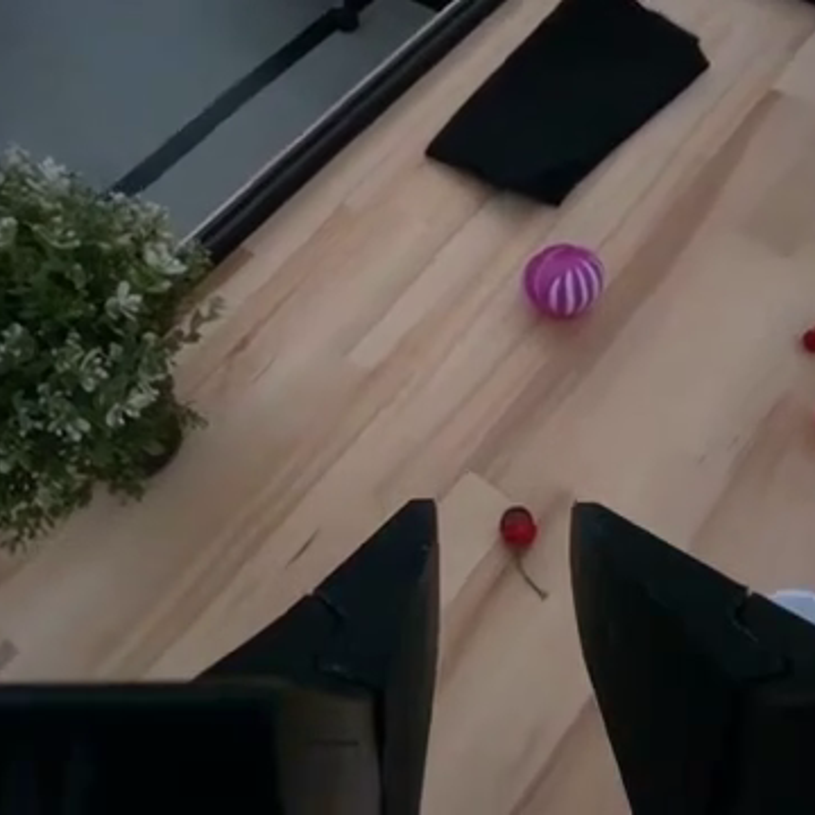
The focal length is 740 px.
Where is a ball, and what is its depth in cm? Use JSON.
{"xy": [560, 275], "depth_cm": 47.7}
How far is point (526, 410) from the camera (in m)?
0.48
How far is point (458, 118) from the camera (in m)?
0.59
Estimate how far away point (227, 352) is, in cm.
51.8
